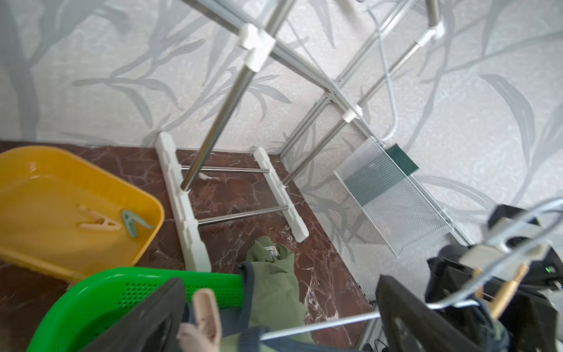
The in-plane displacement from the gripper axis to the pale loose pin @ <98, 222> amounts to 34.3 cm to the left and 15.4 cm down.
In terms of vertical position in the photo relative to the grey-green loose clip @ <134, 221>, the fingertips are further down.
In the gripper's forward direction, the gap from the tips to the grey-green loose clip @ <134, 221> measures 25.8 cm.
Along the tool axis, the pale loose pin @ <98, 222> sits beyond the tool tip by 23.1 cm.
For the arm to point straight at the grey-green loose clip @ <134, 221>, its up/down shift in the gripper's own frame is 17.3 cm down.
